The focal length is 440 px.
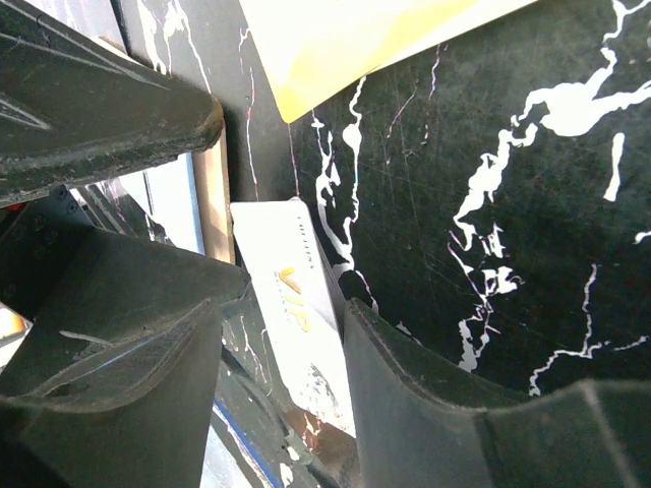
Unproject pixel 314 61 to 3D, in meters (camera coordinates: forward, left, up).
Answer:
(0.108, 0.003, 0.044)

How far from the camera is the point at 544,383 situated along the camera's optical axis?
0.341 ft

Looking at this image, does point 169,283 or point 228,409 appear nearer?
point 169,283

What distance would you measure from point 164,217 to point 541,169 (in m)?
0.223

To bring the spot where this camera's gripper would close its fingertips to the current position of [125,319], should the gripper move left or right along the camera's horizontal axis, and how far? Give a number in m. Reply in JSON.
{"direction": "left", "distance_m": 0.065}

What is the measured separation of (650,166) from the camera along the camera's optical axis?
0.074 metres

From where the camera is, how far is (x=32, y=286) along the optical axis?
165mm

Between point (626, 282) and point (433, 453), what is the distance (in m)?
0.050

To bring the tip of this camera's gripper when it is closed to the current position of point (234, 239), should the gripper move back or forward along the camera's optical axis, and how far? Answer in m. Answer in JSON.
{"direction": "forward", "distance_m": 0.059}

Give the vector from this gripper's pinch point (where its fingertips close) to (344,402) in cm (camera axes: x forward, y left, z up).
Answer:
(1.7, -2.2, -3.8)

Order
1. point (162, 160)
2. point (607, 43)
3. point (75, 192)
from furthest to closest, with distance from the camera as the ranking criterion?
point (75, 192) → point (162, 160) → point (607, 43)

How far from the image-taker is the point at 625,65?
0.236 feet

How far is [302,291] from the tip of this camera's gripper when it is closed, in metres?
0.015

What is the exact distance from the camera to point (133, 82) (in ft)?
0.328

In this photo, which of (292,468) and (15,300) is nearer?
(15,300)

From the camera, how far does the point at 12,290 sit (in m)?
0.157

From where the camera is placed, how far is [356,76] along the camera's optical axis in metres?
0.100

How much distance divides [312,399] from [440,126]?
124mm

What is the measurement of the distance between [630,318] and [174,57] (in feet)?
0.625

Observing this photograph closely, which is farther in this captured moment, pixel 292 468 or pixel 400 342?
pixel 292 468

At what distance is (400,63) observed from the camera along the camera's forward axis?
103 mm

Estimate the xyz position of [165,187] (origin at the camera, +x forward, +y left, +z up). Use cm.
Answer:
(23.4, 8.8, 3.1)

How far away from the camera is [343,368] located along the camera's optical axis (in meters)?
0.159

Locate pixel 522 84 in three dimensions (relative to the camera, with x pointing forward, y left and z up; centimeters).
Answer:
(8.4, -3.6, 2.9)

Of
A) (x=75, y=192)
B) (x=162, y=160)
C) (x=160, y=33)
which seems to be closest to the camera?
(x=162, y=160)

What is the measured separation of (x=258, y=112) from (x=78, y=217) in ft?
0.313
